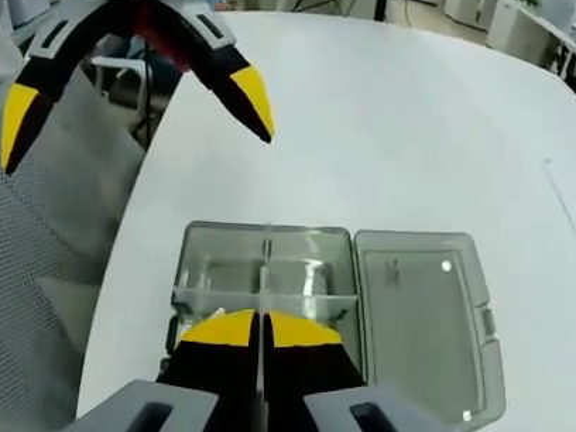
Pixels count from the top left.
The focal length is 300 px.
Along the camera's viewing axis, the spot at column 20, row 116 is 10.0 cm out.
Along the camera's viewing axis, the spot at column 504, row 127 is 38.8 cm out.
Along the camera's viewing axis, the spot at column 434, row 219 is 27.4 cm out.
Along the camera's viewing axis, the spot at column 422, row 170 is 31.2 cm out.
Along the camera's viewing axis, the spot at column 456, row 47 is 58.1 cm out.
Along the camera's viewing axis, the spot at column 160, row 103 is 88.9 cm out.
